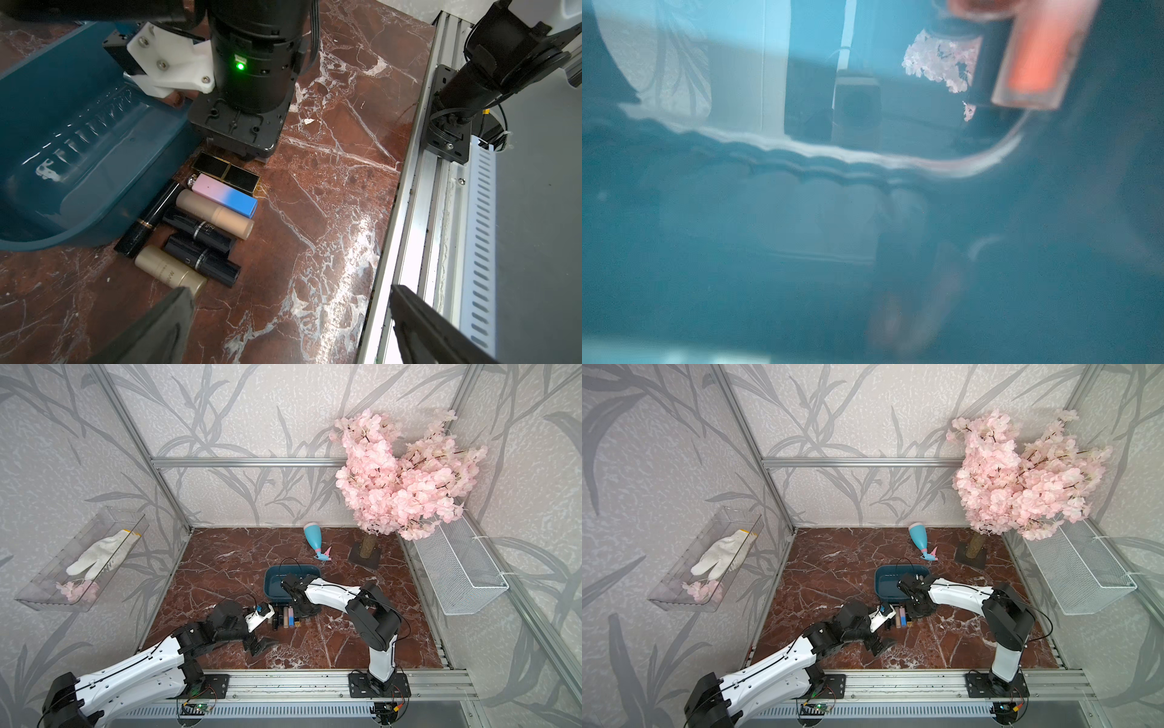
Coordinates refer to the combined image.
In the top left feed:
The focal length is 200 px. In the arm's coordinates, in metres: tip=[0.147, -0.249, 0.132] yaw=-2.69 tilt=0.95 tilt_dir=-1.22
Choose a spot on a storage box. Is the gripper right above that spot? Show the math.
Storage box: at (79, 141)
Spot straight below the gripper: (272, 293)
Gap right in the image ≈ -0.232 m
Gap up in the image ≈ 0.148 m
Image right, in the arm's axes = (cos(yaw), sin(yaw)) = (cos(-2.69), sin(-2.69)) = (-0.900, -0.436)
Image up, in the arm's axes = (-sin(yaw), cos(yaw)) = (0.436, -0.900)
Move = gap right · image right + gap up · image up = -0.232 · (-0.900, -0.436) + 0.148 · (0.436, -0.900) = (0.273, -0.032) m
Goal = tip + move = (0.147, -0.249) + (0.273, -0.032) = (0.420, -0.281) m
Distance to move = √(0.273² + (-0.032)²) = 0.275 m
Lined up (within 0.02 m)? 0.275 ≥ 0.02, so no
